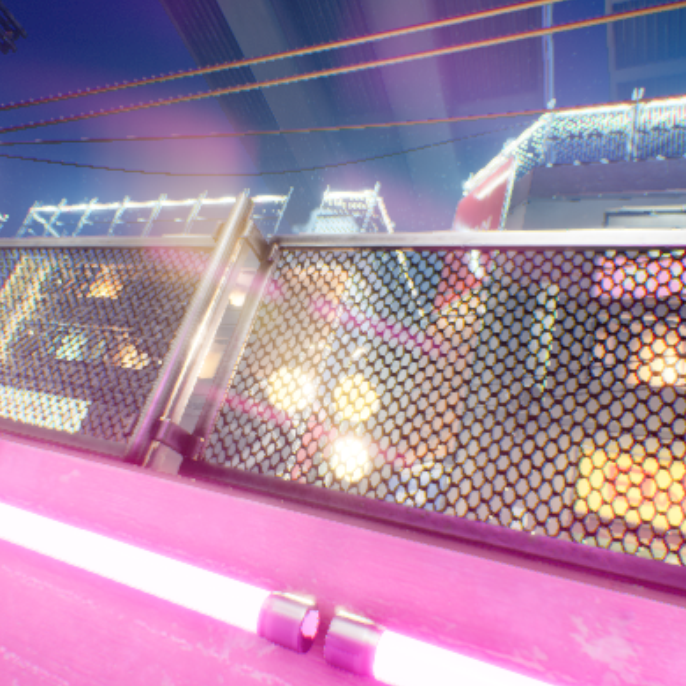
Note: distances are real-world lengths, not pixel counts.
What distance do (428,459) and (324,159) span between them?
24.4 m

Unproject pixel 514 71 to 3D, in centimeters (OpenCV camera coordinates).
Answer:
(791, -1273, 2804)

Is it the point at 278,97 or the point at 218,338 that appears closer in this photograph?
the point at 218,338

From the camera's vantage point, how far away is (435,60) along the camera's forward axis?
87.1ft

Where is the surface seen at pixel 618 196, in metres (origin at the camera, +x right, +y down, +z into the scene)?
(6.53, -3.48, 14.34)

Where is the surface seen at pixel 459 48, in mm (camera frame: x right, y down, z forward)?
(754, -1952, 3941)

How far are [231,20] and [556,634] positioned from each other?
1220 inches

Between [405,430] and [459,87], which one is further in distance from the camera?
[459,87]

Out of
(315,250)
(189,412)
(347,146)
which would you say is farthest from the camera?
(347,146)

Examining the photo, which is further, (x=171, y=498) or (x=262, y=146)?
(x=262, y=146)

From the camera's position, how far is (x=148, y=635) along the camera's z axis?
1.31 metres

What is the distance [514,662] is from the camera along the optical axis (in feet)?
3.51

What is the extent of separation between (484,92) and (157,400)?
3089cm

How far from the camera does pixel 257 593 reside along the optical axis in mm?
1076

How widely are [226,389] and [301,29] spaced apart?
30522 millimetres

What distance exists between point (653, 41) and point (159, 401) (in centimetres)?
2817

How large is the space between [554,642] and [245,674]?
0.65 m

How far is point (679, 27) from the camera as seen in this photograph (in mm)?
23423

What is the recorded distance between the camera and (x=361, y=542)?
1272mm

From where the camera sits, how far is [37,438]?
2.45m

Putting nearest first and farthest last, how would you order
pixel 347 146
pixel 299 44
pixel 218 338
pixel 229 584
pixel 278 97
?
pixel 229 584
pixel 218 338
pixel 299 44
pixel 278 97
pixel 347 146

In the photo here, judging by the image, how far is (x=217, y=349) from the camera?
68.4ft

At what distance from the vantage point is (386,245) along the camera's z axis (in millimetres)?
2373
